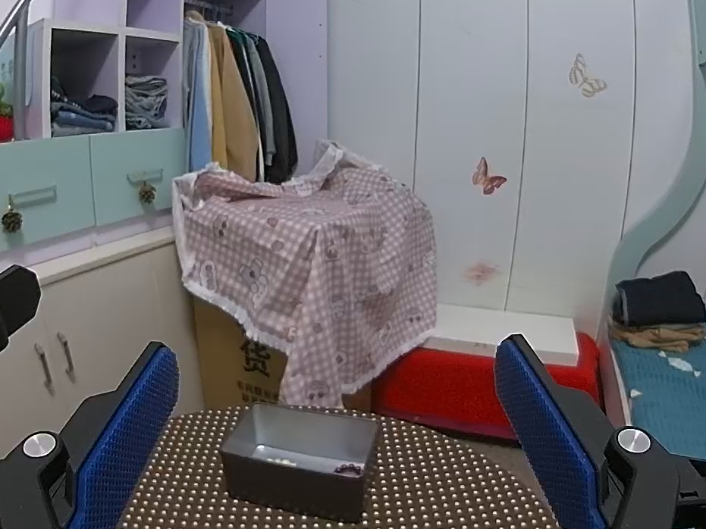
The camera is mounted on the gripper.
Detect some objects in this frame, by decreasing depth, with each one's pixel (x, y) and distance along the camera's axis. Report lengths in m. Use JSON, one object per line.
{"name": "white flat box", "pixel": [479, 332], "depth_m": 1.523}
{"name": "red storage bench", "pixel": [441, 389], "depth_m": 1.468}
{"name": "cardboard box", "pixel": [236, 369], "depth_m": 1.322}
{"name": "folded black clothing", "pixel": [98, 103], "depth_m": 1.136}
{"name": "pink checkered cloth", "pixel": [331, 268], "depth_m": 1.129}
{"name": "folded jeans", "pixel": [63, 115], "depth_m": 1.002}
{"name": "gray open box", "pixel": [302, 461], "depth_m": 0.489}

